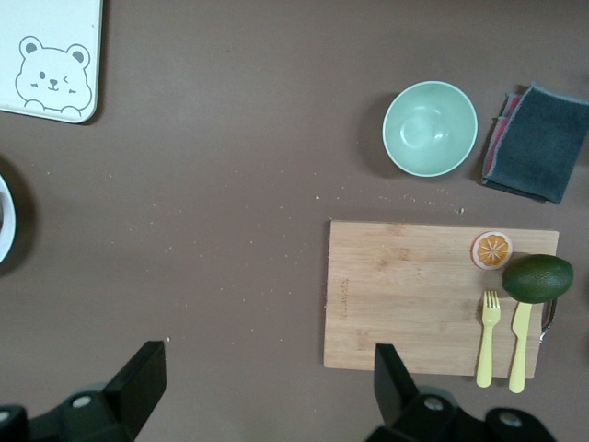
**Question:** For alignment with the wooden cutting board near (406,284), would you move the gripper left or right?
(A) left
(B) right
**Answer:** B

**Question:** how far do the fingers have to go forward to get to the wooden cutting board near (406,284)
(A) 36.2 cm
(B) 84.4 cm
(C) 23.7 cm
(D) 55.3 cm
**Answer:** A

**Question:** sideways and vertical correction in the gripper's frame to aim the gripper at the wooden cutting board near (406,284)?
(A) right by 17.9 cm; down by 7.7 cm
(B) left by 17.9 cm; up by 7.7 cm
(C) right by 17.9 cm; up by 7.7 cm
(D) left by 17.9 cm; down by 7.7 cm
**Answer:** A

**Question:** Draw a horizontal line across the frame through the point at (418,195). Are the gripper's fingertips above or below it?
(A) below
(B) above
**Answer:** A

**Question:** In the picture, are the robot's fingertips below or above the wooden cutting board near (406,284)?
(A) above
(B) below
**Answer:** B

